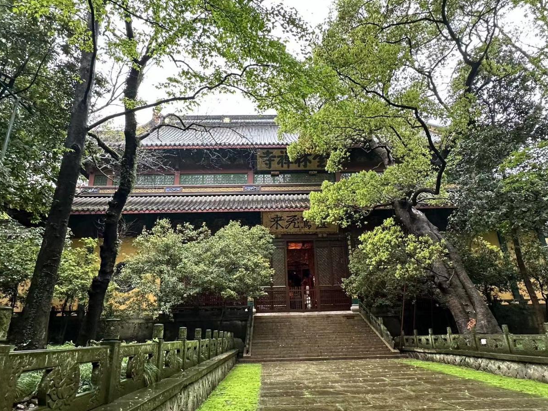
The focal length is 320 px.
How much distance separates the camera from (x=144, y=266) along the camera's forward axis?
963 centimetres

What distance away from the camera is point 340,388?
16.3 ft

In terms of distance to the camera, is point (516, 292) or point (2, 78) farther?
point (516, 292)

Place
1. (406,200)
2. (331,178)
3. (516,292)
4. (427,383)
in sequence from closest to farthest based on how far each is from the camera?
(427,383) → (406,200) → (516,292) → (331,178)

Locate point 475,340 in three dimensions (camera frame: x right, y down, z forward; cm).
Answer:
(446, 300, 703)

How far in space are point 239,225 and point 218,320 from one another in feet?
10.9

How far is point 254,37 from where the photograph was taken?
457 cm

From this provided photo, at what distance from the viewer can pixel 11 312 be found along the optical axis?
148 centimetres

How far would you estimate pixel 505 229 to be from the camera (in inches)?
369

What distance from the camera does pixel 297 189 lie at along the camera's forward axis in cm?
1511

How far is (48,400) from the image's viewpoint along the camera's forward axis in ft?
5.23

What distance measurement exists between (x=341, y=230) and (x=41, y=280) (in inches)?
456

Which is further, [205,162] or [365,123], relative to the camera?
[205,162]

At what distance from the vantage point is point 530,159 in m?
8.33

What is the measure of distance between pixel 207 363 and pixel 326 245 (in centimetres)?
931

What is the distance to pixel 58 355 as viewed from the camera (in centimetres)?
172

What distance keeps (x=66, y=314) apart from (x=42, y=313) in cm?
771

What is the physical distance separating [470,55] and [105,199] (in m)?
14.1

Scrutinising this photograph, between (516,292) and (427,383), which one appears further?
(516,292)

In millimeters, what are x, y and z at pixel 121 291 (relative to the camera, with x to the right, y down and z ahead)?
(-4956, 2815, 10163)

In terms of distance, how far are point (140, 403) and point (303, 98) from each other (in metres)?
4.67

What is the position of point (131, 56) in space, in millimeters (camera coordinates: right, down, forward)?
(-2351, -2462, 5239)

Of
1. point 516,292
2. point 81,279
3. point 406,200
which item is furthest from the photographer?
point 516,292
